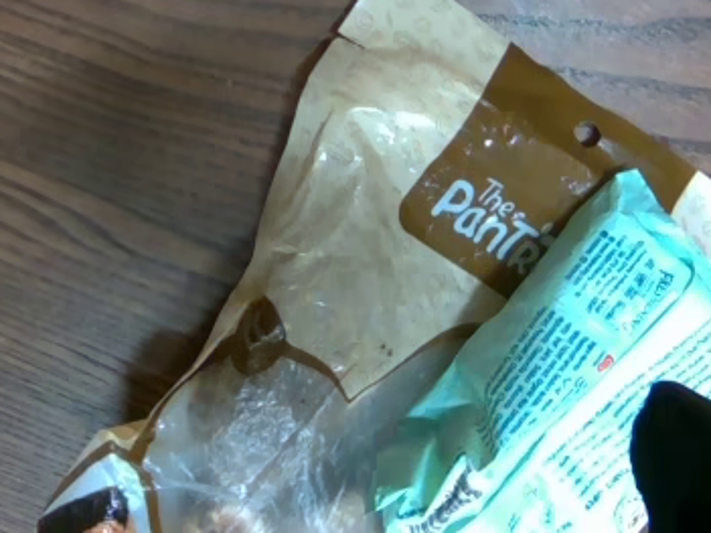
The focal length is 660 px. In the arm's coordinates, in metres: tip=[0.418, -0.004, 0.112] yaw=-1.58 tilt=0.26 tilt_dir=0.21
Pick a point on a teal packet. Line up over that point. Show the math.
Teal packet: at (503, 475)
Spot straight below the gripper: (297, 242)
Gap right in the image ≈ 0.056 m
Gap up in the image ≈ -0.056 m
Image right, in the arm's axes = (cos(yaw), sin(yaw)) = (cos(-1.58), sin(-1.58)) = (-0.009, -1.000)
Image up, in the arm's axes = (-sin(yaw), cos(yaw)) = (1.000, -0.009)
Move = gap right × image right + gap up × image up = 0.056 × (-0.009, -1.000) + (-0.056) × (1.000, -0.009) = (-0.057, -0.055) m
New position = tip + move = (0.418, -0.004) + (-0.057, -0.055) = (0.361, -0.059) m
Length of the move = √((-0.057)² + (-0.055)²) = 0.079 m
Lined up before the move (within 0.02 m)? 0.079 ≥ 0.02, so no
